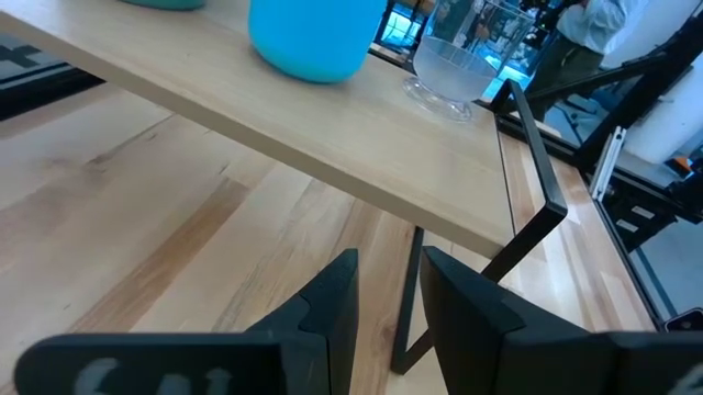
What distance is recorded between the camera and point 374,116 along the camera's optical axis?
23.9 cm

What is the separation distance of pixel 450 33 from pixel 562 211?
0.174 meters

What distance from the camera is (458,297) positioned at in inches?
2.97

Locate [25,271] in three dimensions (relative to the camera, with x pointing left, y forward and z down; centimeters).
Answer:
(21.6, 23.1, 4.6)

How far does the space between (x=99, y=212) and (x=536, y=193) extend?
0.315 meters

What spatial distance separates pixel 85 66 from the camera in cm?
18.4

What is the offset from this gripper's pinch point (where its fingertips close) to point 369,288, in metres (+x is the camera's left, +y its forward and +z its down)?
(-0.003, 0.214, 0.059)

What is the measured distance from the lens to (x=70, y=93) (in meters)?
0.369

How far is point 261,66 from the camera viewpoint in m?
0.237

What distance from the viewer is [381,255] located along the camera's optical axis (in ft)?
1.181

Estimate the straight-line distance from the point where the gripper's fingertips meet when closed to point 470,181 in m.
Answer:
0.130

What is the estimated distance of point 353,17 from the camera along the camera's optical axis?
0.215 meters

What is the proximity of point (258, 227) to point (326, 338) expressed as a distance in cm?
28.4

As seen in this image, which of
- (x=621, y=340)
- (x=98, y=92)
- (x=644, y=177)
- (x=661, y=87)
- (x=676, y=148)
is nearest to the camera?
(x=621, y=340)

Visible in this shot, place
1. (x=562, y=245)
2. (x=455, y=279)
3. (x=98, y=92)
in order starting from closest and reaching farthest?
(x=455, y=279) → (x=98, y=92) → (x=562, y=245)

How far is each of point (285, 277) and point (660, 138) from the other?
189.76 inches

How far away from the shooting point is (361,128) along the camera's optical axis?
0.220m

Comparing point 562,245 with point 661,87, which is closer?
point 562,245

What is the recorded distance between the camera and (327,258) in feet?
1.087

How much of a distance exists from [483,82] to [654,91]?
0.587 m

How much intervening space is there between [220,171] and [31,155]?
0.151 metres

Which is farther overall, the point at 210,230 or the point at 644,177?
the point at 644,177

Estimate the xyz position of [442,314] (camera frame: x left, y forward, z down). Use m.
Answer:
(-0.021, 0.086, 0.027)

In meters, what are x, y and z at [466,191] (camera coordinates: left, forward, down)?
(-0.066, 0.210, -0.006)

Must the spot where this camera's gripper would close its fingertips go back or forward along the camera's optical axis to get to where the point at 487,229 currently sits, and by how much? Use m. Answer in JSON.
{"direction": "forward", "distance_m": 0.077}

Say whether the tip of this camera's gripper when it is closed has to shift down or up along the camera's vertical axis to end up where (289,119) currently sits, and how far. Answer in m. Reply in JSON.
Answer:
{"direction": "up", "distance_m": 0.065}

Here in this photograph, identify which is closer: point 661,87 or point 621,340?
point 621,340
